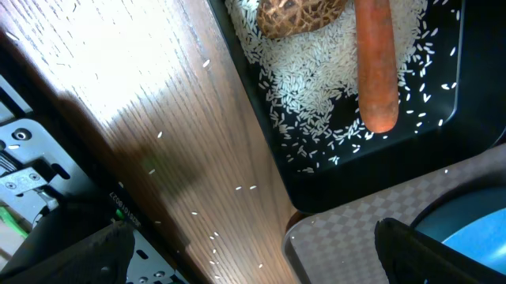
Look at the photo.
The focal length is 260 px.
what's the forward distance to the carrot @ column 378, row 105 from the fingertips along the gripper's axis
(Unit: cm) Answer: 11.5 centimeters.
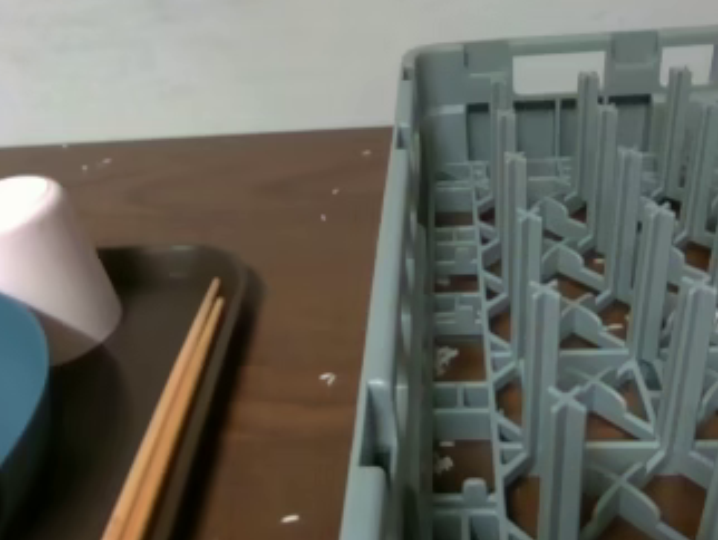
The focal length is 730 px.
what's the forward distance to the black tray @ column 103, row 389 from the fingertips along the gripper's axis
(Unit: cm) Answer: 22.0 centimeters.
